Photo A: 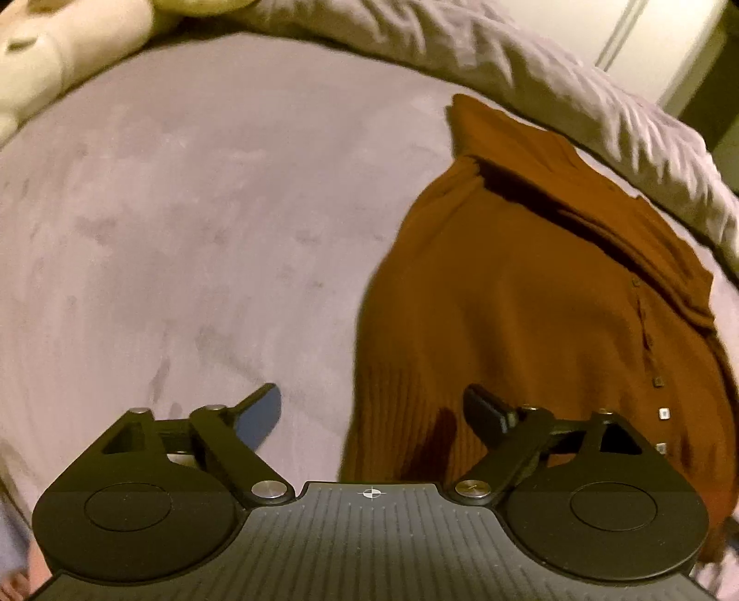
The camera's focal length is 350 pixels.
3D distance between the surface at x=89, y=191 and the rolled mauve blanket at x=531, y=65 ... 58.3 cm.
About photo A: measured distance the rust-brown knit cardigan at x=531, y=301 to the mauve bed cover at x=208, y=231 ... 20.6 cm.
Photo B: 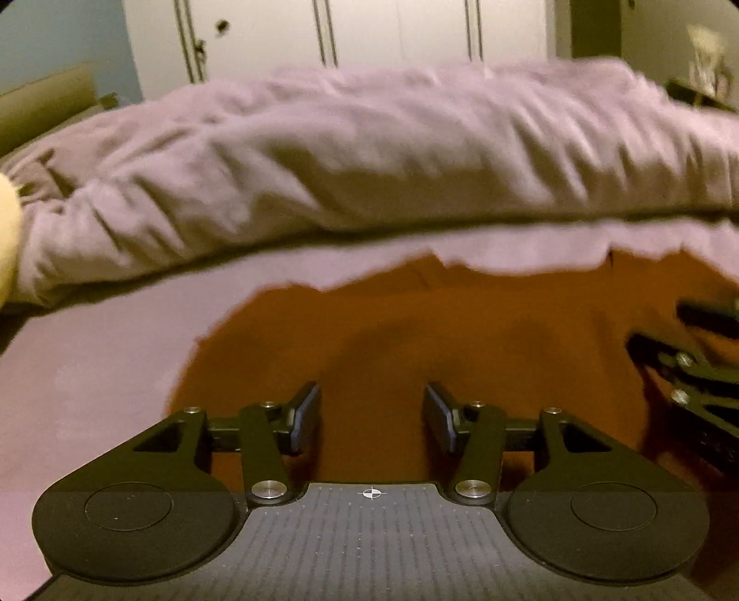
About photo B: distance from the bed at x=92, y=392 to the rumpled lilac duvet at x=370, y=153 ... 31.6 cm.
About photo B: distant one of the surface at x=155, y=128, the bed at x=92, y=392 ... The surface at x=155, y=128.
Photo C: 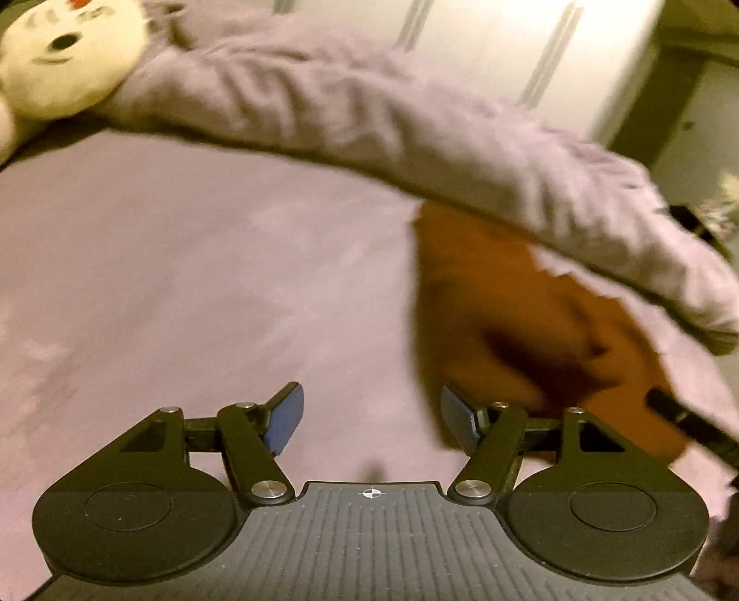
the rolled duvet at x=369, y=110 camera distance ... 39.0 cm.
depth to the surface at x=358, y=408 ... 21.6 cm.
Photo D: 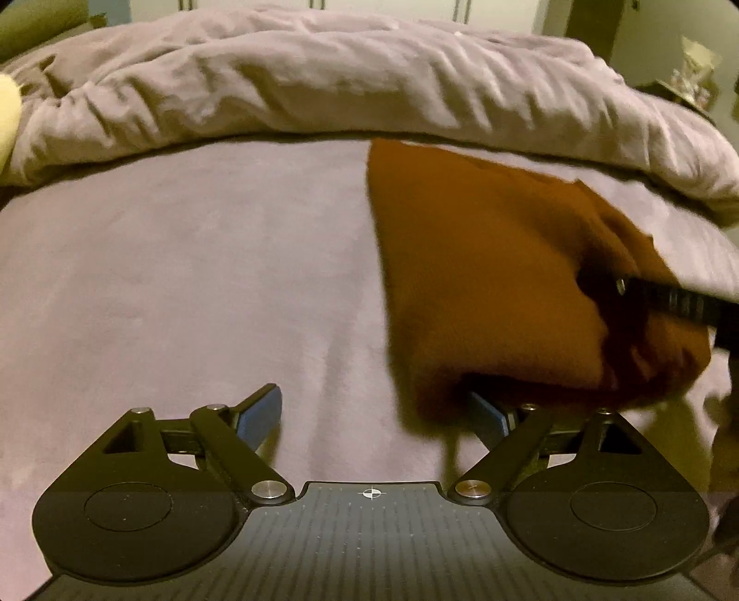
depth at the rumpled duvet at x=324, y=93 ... 33.2 cm.
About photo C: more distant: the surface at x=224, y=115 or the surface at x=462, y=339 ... The surface at x=224, y=115.
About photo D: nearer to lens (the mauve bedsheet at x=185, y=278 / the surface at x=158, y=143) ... The mauve bedsheet at x=185, y=278.
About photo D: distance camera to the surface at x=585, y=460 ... 6.2 cm.
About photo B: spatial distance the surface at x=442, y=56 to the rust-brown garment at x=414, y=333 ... 187.3 cm.
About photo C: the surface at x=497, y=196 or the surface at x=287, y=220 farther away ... The surface at x=497, y=196.
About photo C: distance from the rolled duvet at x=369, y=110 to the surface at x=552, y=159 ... 27.0 cm.
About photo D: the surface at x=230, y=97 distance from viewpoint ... 32.6 cm.
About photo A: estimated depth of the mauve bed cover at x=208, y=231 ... 18.8 cm.
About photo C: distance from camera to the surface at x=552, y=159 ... 42.2 cm.
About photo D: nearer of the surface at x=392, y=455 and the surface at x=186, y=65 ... The surface at x=392, y=455.
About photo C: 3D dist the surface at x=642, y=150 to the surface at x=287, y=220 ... 345.0 cm.
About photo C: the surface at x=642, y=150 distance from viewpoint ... 219.3 cm.
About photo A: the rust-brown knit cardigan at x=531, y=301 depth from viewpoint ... 20.5 cm.
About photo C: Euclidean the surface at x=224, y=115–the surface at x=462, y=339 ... 39.4 cm.
